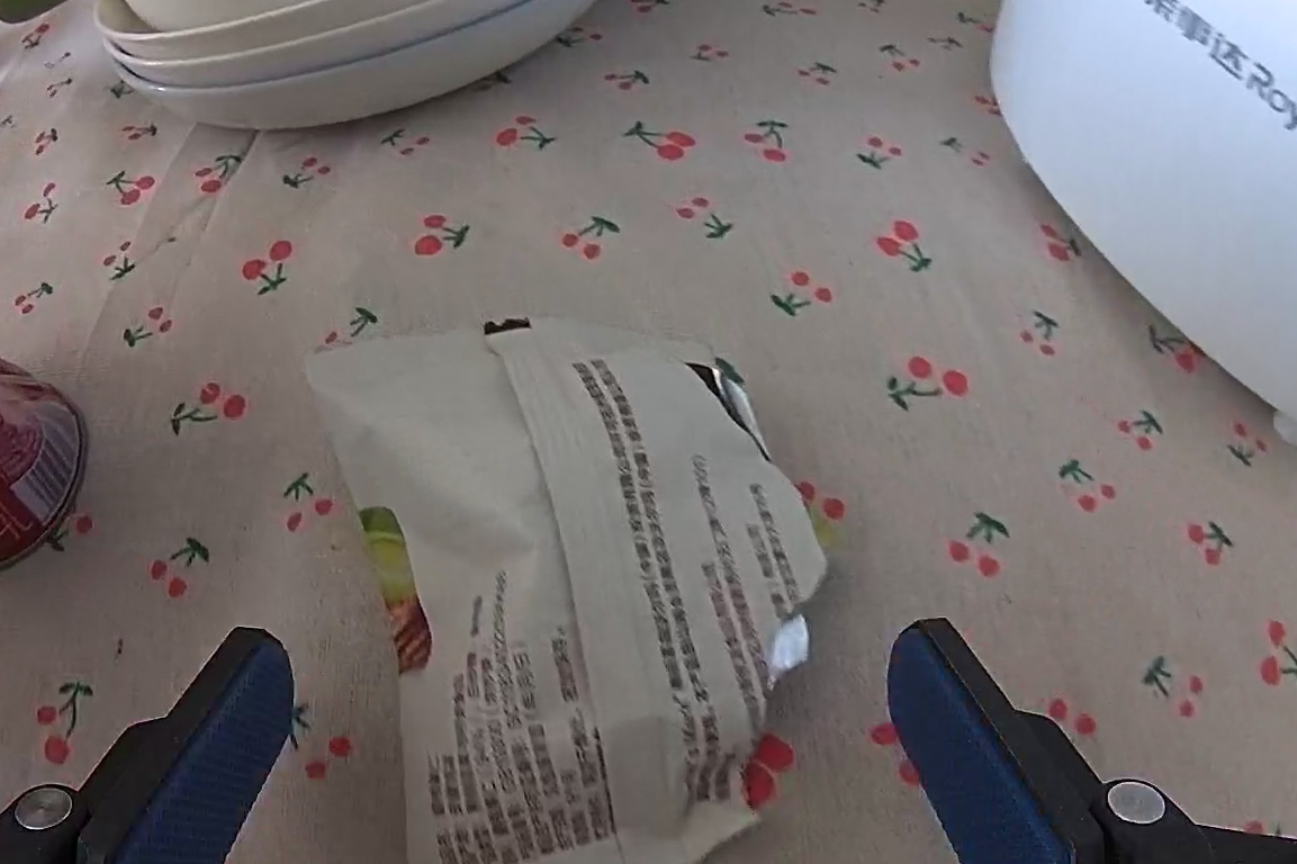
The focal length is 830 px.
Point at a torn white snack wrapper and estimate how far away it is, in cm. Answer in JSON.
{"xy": [597, 563], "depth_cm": 11.6}
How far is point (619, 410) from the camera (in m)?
0.132
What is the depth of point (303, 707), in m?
0.125
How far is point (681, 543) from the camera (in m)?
0.122
